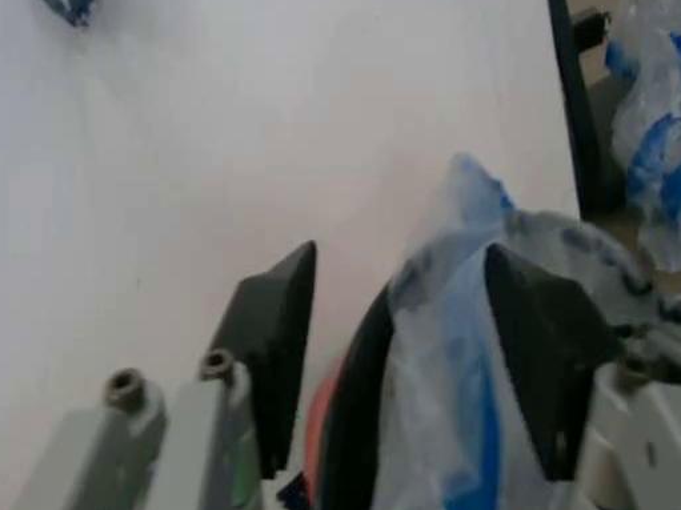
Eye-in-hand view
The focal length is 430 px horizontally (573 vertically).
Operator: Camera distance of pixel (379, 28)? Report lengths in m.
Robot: It's about 0.465 metres away.
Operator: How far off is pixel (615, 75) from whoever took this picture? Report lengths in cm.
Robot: Somewhere near 96.2 centimetres.
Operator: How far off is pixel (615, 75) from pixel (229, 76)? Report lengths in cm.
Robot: Around 93.9 centimetres.
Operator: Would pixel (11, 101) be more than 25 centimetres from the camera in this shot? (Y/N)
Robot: Y
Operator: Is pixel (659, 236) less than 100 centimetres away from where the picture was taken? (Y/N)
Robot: Y
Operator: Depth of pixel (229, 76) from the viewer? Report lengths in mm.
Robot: 404 millimetres.
